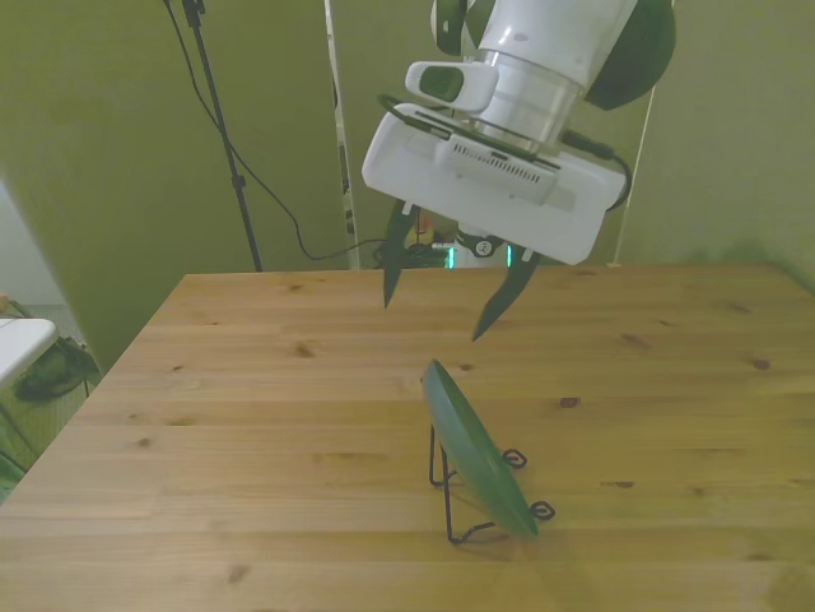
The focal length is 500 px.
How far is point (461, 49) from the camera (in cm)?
78.0
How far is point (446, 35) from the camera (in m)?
0.760
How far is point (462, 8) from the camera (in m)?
0.732
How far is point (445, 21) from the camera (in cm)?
75.0
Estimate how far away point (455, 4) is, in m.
0.725
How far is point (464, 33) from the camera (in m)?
0.753
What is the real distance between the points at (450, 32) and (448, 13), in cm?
2.6
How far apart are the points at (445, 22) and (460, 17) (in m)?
0.026
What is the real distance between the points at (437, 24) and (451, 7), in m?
0.036
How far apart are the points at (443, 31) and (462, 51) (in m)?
0.047
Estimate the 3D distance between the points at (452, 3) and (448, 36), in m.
0.045
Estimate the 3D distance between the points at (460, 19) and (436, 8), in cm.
4.8
